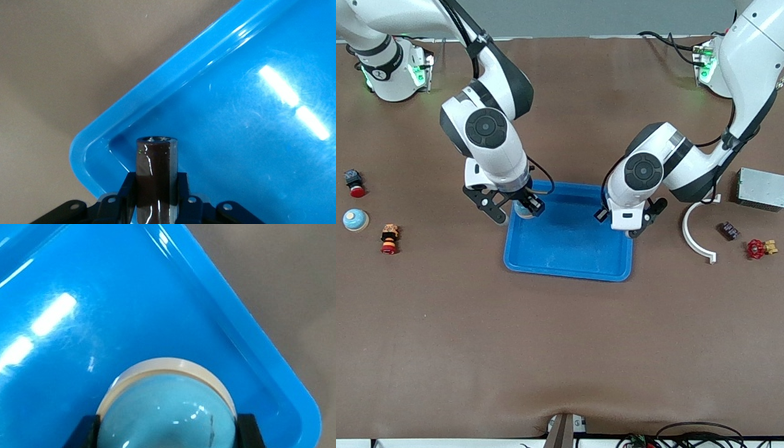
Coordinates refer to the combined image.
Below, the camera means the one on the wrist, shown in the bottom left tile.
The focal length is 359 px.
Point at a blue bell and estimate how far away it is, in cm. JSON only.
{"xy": [164, 443], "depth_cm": 12.5}
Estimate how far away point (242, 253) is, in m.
0.266
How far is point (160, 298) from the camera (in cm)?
27.0
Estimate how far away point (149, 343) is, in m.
0.277
